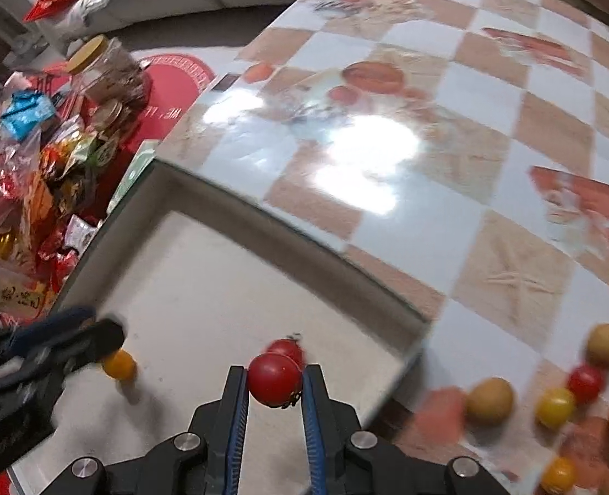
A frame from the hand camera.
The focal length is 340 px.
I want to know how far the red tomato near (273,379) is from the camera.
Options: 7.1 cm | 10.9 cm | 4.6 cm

10.9 cm

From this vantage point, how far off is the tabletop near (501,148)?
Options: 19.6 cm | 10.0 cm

19.6 cm

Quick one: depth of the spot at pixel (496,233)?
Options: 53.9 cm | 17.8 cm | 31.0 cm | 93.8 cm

17.8 cm

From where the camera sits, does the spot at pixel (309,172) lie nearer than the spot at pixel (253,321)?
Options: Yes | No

No

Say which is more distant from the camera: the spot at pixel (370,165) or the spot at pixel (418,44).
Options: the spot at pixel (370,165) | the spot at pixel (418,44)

the spot at pixel (418,44)

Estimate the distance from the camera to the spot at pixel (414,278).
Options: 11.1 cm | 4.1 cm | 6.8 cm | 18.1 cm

18.1 cm

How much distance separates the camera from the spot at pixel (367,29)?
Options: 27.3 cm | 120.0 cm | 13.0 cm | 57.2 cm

27.3 cm

